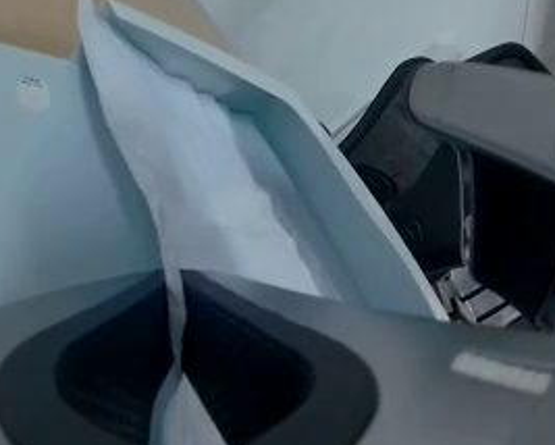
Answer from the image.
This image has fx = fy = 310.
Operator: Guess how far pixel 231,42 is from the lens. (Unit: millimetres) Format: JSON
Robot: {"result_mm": 848}
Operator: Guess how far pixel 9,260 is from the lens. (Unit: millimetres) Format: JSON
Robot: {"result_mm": 97}
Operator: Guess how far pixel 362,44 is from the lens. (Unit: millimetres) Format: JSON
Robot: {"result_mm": 1205}
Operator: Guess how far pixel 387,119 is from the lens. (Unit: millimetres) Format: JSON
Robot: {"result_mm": 769}
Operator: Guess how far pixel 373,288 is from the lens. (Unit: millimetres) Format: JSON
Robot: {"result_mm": 268}
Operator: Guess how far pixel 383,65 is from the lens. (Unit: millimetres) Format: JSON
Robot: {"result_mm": 1441}
